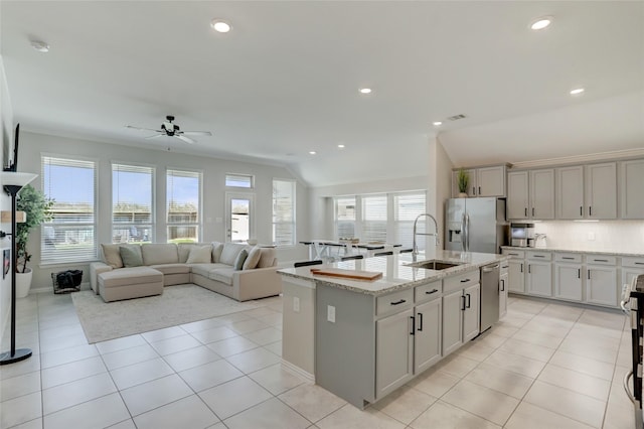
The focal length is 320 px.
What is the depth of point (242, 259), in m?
5.70
